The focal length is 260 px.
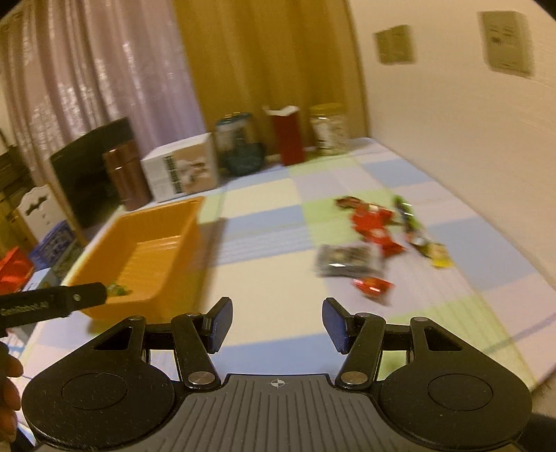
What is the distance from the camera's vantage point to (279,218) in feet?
1.537

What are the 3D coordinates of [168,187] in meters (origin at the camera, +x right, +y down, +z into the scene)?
(-0.293, -0.143, 0.650)

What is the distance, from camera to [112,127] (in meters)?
0.816

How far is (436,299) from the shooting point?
248mm

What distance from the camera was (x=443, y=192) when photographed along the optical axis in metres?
0.419

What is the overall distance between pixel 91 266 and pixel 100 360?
1.371 ft

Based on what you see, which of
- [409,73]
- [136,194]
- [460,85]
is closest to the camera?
[460,85]

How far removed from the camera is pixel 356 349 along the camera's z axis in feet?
0.232

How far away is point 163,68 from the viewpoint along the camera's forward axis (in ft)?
4.008

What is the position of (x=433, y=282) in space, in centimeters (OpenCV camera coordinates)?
(18.7, 5.0, 26.8)

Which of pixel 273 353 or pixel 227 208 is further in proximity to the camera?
pixel 227 208

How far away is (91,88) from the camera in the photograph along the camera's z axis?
1.156 m

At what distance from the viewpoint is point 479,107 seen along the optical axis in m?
0.266

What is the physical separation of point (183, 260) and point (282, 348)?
0.197 metres

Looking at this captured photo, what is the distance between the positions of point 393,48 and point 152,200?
76.4 centimetres

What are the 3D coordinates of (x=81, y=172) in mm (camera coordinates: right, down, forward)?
(-778, -270, 790)

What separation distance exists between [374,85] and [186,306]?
0.720 metres

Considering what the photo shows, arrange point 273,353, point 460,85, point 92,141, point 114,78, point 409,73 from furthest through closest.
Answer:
1. point 114,78
2. point 92,141
3. point 409,73
4. point 460,85
5. point 273,353

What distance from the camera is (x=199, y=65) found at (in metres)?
0.605

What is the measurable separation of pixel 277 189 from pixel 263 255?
233 mm

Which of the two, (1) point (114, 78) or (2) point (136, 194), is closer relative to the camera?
(2) point (136, 194)

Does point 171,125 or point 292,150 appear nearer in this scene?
point 292,150

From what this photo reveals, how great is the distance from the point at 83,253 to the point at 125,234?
19.0 cm
